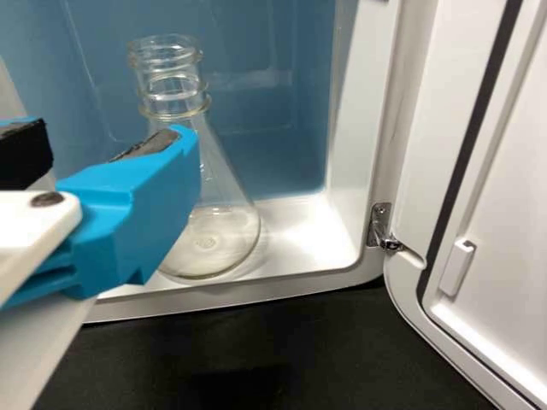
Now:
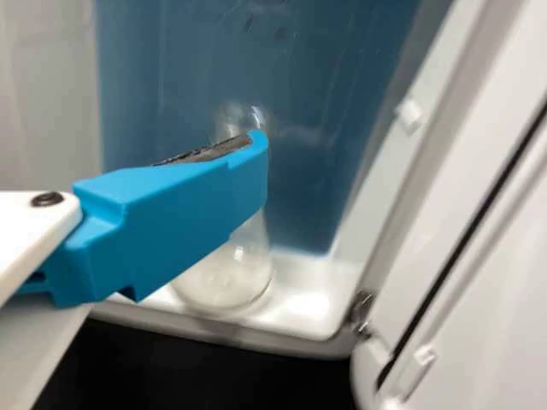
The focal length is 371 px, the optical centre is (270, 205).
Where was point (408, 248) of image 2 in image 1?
[414, 141]
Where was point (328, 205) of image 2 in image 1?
[308, 138]
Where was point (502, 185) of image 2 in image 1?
[509, 22]
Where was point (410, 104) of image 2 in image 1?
out of view
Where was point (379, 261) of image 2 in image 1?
[384, 169]
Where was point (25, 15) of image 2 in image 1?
out of view
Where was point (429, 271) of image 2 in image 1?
[445, 156]
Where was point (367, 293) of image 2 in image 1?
[382, 204]
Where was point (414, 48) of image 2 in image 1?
out of view
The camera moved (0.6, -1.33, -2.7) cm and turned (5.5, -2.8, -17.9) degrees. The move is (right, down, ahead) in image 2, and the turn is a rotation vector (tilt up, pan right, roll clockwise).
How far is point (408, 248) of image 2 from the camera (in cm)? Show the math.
Same point in image 1: (414, 141)
Lens distortion: small
Without the rotation = (414, 141) rotated by (-5.5, 2.8, 17.9) degrees = (442, 226)
Shift in x = 442 - 408 = 34 px
Pixels from centre = 442 - 270 = 172 px
Depth = (focal length * move right - pixels from centre * move ahead) / shift = (371 * 0.6 - 172 * (-2.7)) / 34 = (222.6 - (-464.4)) / 34 = 687 / 34 = 20.2 cm
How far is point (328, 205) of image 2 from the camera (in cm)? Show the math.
Same point in image 1: (308, 138)
Lens distortion: small
Without the rotation = (308, 138) rotated by (-5.5, 2.8, 17.9) degrees = (339, 191)
Shift in y = 191 - 205 = -14 px
Pixels from centre = 191 - 205 = -14 px
Depth = (focal length * move down - pixels from centre * move ahead) / shift = (371 * (-1.33) - (-14) * (-2.7)) / (-14) = (-493.43 - 37.8) / (-14) = -531.23 / (-14) = 37.9 cm
